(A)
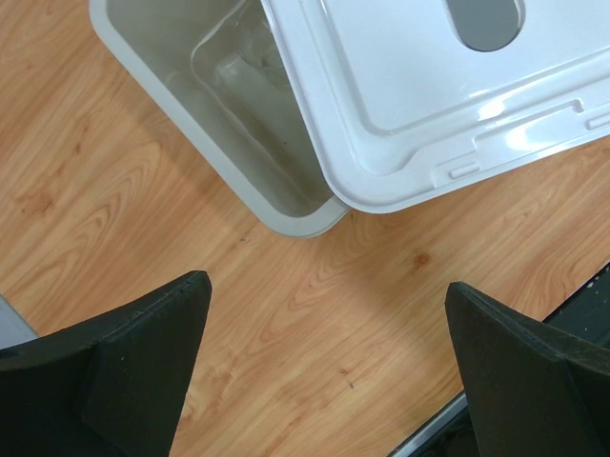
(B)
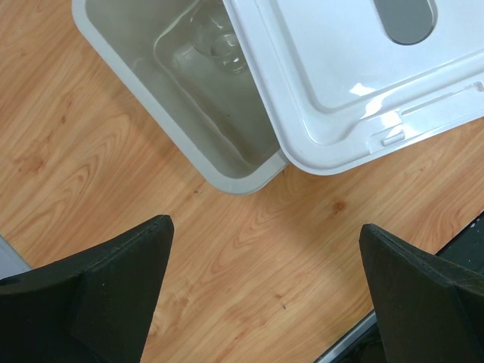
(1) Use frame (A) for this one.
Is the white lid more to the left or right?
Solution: right
